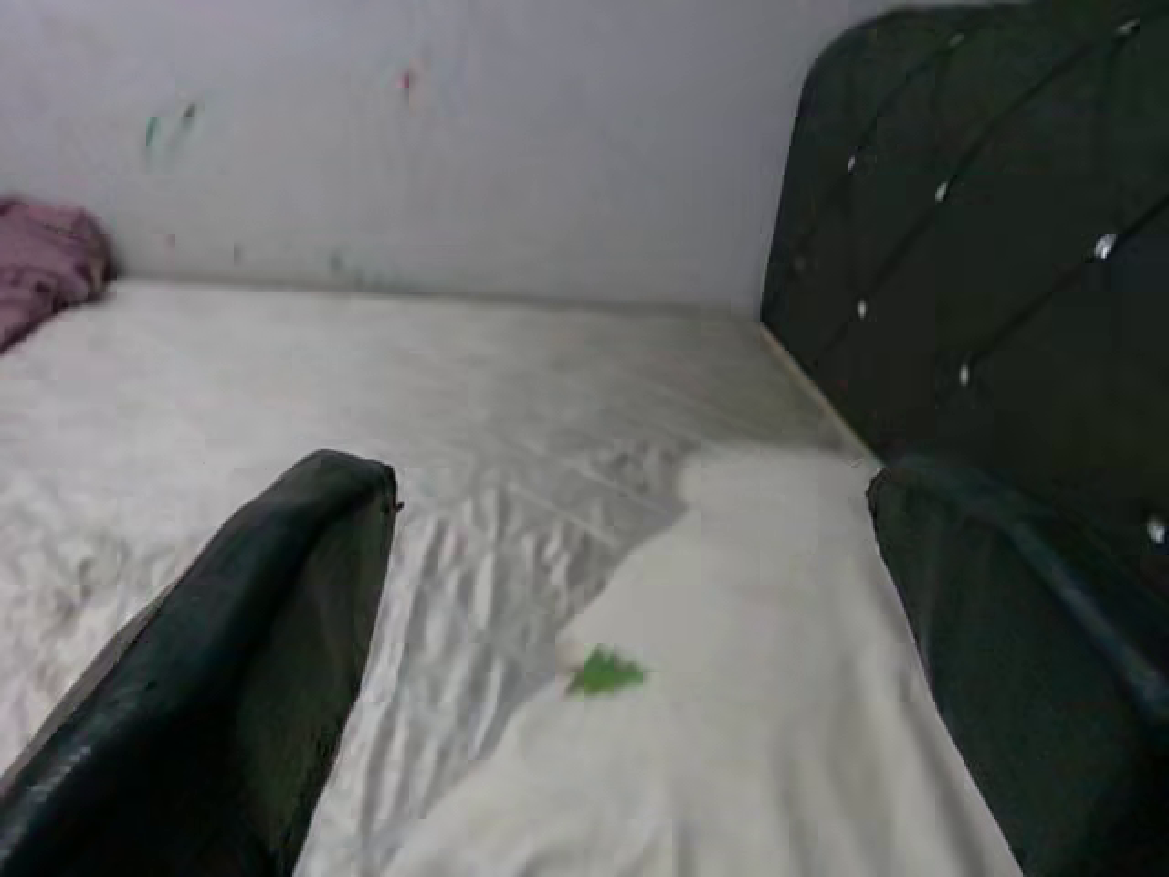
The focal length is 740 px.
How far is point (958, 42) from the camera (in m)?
0.849
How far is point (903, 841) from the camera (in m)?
0.352
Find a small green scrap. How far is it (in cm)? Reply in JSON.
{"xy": [607, 673], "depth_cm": 44.0}
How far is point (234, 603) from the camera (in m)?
0.063
